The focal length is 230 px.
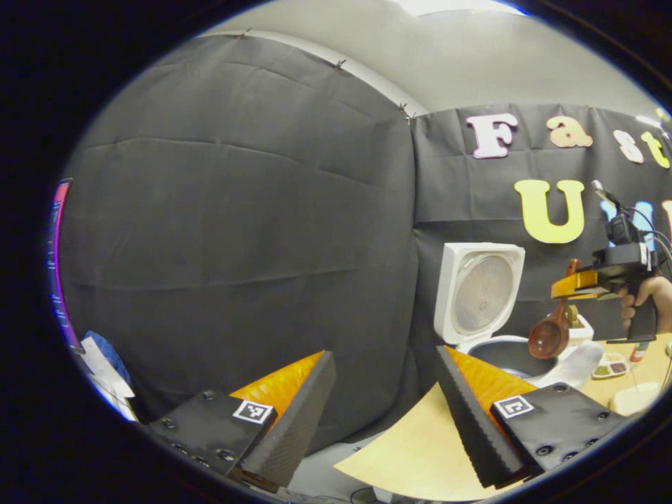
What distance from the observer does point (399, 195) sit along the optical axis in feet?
3.578

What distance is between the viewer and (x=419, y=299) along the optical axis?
1079 mm

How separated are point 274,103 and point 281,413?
93.3 centimetres

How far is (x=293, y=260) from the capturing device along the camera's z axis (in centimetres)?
74.1

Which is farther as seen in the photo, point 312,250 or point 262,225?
point 312,250

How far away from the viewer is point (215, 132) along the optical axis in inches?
20.93

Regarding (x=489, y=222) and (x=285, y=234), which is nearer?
(x=285, y=234)

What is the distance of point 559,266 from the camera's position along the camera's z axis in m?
0.585

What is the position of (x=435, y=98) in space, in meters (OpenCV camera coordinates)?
(1.155, -2.328, 2.058)

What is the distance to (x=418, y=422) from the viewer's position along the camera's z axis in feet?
1.009

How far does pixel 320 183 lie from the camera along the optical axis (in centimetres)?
79.8

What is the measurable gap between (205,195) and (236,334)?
0.471 metres

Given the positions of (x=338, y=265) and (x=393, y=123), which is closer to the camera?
(x=338, y=265)

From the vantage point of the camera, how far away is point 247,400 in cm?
8.1

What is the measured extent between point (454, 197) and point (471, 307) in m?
0.777

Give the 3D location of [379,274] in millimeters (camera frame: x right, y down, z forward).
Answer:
(196, 114, 990)

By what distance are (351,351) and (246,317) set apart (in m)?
0.489
